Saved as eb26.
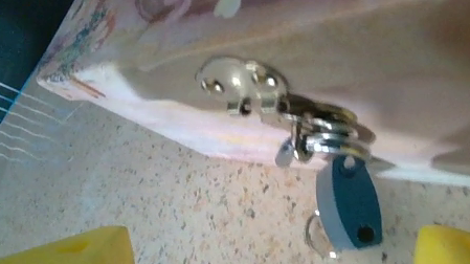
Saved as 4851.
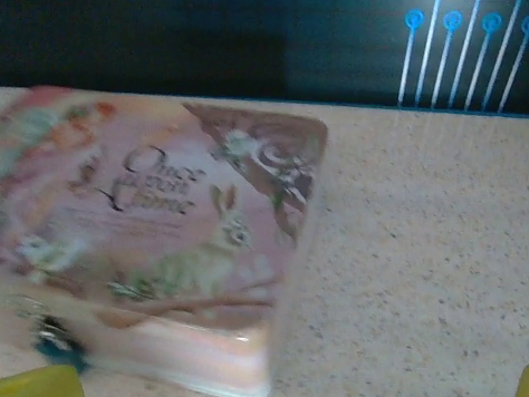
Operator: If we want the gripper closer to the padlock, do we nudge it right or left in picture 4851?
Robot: left
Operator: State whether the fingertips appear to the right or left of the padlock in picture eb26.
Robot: left
